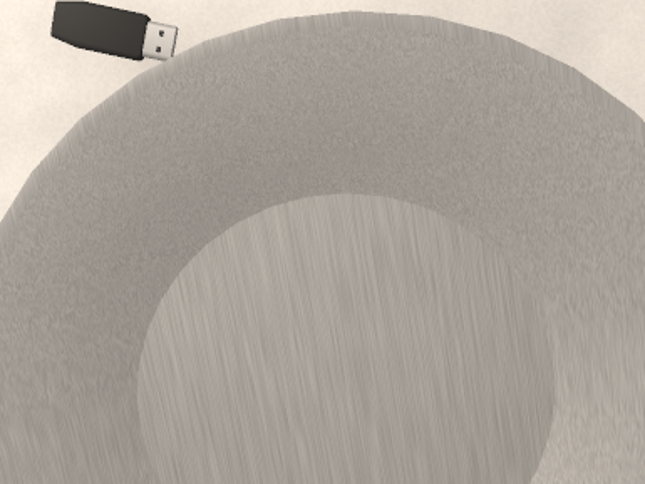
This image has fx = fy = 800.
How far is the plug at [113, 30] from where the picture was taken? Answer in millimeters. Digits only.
182
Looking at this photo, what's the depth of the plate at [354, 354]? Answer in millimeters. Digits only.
199
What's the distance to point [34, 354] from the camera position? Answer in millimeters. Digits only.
184
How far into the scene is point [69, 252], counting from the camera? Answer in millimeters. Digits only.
181
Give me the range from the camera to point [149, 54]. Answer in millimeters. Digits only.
185
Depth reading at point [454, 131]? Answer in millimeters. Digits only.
184
